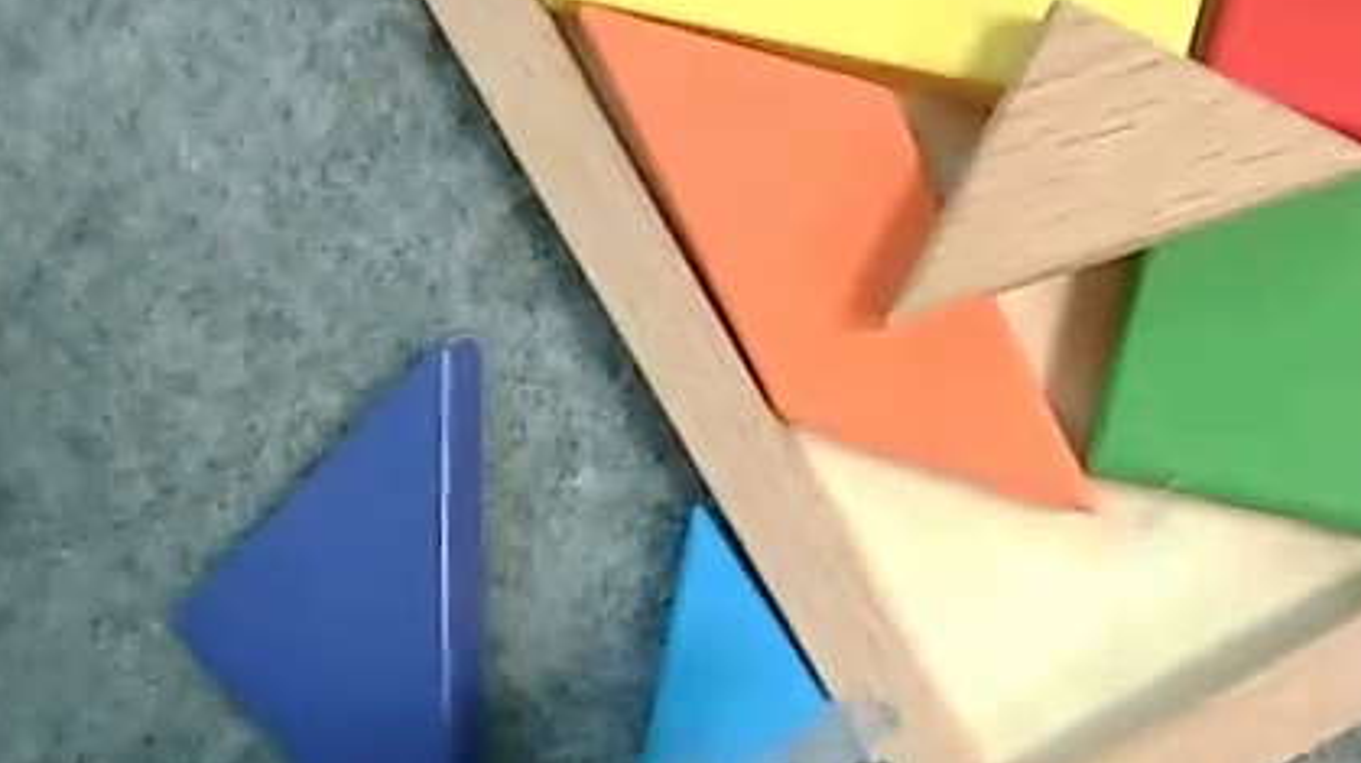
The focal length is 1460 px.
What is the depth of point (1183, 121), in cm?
13.9
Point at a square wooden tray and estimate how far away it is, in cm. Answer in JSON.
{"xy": [1076, 712], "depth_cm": 15.8}
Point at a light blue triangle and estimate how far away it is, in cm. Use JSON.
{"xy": [735, 696], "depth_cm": 15.7}
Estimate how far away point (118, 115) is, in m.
0.172
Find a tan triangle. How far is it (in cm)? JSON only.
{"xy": [1119, 144], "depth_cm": 14.0}
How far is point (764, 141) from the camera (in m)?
0.153
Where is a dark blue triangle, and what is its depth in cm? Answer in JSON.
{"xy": [332, 621], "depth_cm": 16.3}
